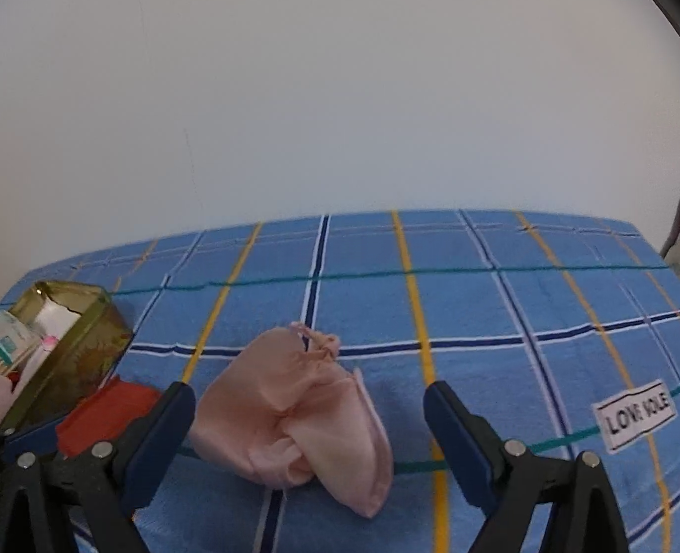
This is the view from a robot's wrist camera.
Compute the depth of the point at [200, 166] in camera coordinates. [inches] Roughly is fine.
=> 12 inches
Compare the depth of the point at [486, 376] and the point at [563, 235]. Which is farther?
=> the point at [563, 235]
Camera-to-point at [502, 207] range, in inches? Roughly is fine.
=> 13 inches
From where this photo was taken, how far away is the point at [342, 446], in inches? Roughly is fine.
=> 4 inches
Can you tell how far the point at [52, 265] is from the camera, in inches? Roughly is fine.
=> 15 inches
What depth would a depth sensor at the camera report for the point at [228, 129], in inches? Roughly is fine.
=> 11 inches
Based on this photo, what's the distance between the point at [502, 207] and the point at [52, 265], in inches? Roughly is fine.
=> 29 inches
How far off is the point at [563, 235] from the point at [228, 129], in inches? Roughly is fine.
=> 15 inches
